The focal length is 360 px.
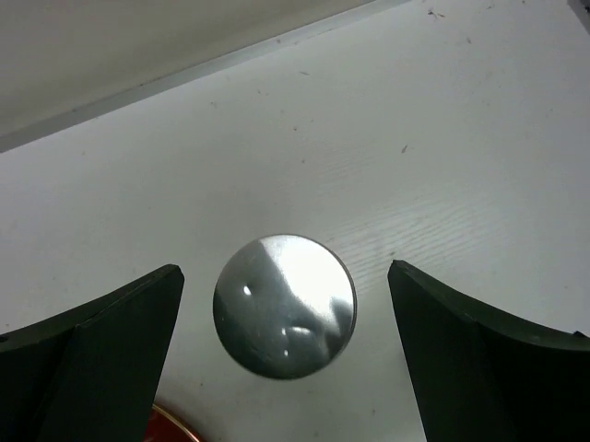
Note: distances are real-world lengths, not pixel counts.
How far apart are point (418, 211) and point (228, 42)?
240mm

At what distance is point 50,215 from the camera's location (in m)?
0.332

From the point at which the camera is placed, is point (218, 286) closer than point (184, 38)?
Yes

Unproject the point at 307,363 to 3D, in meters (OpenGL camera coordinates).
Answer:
(0.004, -0.052, -0.136)

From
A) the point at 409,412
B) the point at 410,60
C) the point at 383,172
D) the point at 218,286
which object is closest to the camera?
the point at 218,286

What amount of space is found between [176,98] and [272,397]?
11.01 inches

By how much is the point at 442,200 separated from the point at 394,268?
0.569 ft

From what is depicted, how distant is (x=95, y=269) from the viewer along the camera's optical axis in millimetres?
315

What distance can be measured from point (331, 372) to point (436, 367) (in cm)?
18.7

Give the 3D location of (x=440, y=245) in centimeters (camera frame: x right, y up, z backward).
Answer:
(11.3, -1.7, -28.6)

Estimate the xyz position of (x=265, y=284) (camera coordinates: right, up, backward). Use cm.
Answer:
(-1.2, -2.4, -14.5)

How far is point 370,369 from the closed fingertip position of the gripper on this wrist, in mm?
163

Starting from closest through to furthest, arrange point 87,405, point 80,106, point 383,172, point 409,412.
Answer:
1. point 87,405
2. point 409,412
3. point 383,172
4. point 80,106

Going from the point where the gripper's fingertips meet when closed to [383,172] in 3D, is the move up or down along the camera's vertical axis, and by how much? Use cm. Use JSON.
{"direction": "up", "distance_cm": 6.3}

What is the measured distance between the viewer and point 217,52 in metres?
0.354

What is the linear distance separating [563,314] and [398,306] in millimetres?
205

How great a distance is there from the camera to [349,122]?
32.0 centimetres

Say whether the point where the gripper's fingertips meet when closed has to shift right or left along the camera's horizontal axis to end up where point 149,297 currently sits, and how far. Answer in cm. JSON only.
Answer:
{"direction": "left", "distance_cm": 4.2}

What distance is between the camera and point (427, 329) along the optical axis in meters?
0.107

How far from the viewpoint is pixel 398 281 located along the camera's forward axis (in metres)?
0.137

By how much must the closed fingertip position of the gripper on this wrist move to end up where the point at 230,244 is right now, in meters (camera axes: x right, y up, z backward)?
(-0.051, 0.002, -0.157)

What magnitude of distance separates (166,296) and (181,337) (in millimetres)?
180

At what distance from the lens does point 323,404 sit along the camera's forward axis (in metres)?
0.269

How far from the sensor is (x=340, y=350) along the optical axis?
0.138 metres

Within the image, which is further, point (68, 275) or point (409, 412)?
point (68, 275)

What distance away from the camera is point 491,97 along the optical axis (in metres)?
0.310
